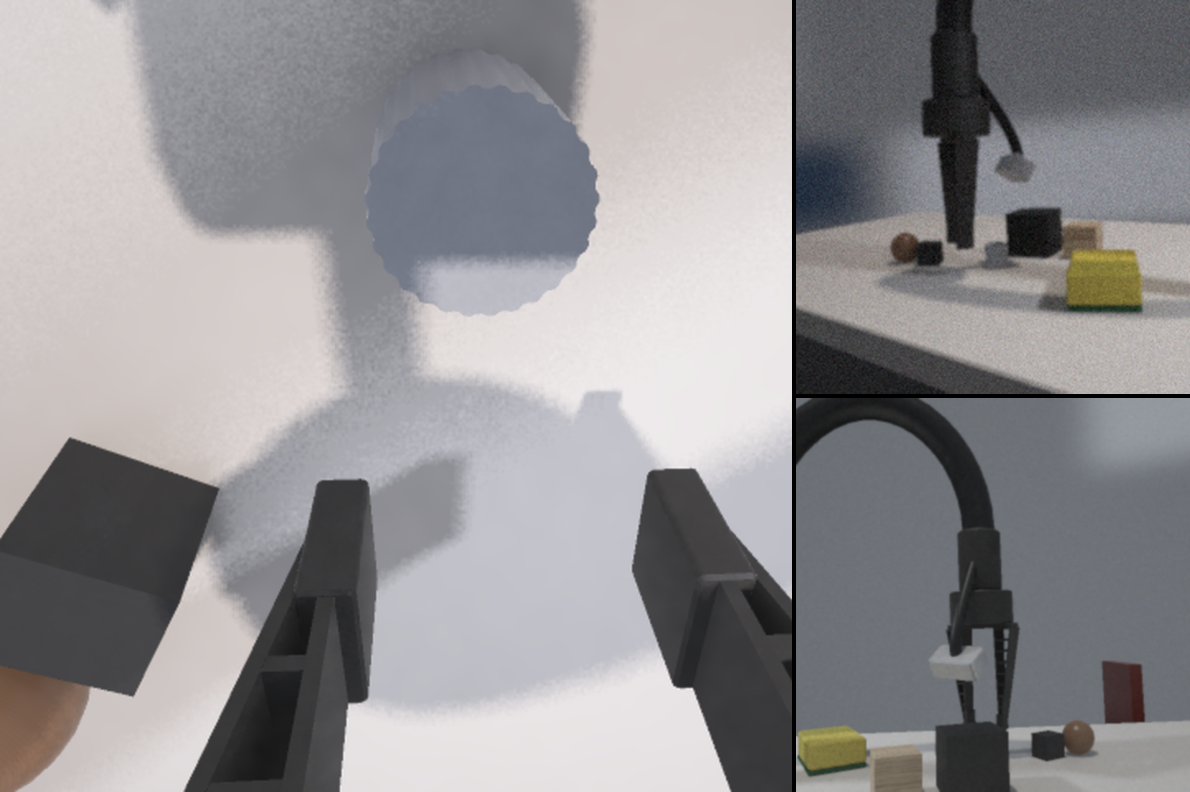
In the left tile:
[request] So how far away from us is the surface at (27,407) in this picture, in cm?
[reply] Approximately 13 cm
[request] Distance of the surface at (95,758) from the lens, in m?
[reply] Approximately 0.19 m
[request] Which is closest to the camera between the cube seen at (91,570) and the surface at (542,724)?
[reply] The cube seen at (91,570)
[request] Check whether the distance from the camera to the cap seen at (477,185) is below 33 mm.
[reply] No
